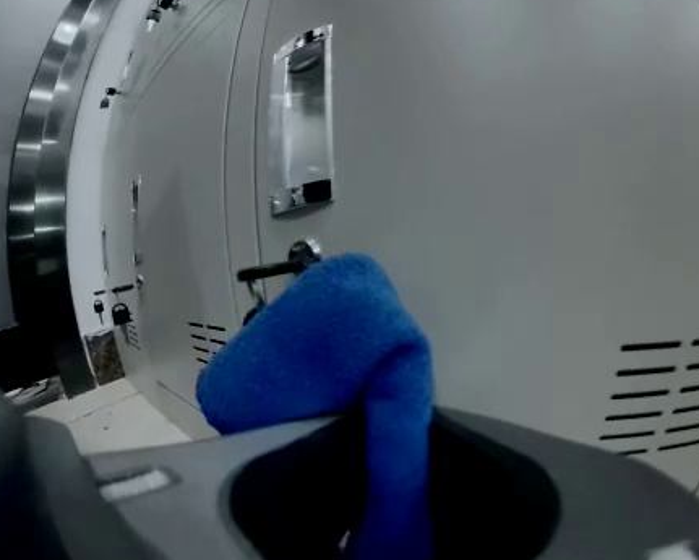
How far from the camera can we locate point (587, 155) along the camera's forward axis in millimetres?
60

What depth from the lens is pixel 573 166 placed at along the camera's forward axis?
64mm

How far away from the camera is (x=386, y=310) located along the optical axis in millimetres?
94

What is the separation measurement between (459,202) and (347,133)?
0.064 metres

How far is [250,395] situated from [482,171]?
0.402ft

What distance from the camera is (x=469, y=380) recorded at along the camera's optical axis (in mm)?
97

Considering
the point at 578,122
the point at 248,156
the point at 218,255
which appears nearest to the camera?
the point at 578,122

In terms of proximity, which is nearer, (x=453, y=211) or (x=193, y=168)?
(x=453, y=211)

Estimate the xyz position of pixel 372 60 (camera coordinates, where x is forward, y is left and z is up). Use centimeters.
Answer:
(9.8, -0.6, 10.8)

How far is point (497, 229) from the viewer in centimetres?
8.4

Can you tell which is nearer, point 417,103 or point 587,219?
point 587,219

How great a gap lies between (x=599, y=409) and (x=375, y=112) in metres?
0.172

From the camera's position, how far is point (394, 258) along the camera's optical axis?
0.352ft

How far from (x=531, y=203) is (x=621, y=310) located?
0.191 feet

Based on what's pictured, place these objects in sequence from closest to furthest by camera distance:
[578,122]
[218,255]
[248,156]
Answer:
1. [578,122]
2. [248,156]
3. [218,255]

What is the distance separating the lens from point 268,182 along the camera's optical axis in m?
0.140

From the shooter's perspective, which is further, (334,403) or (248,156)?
(248,156)

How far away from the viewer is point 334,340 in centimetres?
9.1

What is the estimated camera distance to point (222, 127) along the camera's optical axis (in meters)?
0.159

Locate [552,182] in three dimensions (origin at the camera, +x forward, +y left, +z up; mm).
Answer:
(70, -75, 38)

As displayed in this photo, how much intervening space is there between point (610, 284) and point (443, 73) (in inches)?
4.45

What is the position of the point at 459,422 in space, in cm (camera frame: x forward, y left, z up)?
(7.3, -3.7, -5.1)

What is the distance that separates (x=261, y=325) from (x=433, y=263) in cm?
7.6
